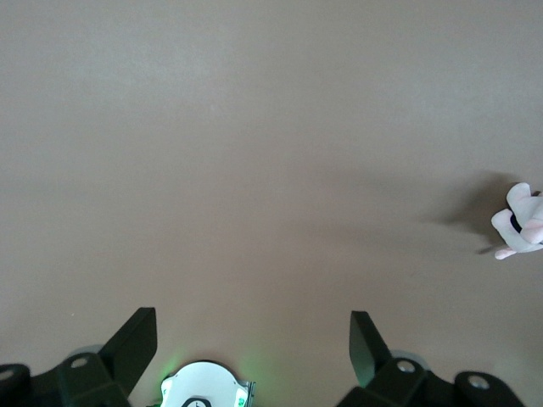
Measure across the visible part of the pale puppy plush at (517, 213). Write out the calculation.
True size: about 12.2 cm
Opposite edges: (517, 184), (517, 252)
Size in pixels = 252 - 184 = 68 px
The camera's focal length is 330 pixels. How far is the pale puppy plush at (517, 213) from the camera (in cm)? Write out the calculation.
Distance from the camera = focal length * true size / size in pixels = 330 * 12.2 / 68 = 59.2 cm
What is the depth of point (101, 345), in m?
0.687
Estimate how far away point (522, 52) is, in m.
0.540
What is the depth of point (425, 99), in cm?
55.9
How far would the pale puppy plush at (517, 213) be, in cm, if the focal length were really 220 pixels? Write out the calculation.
Distance from the camera = focal length * true size / size in pixels = 220 * 12.2 / 68 = 39.5 cm
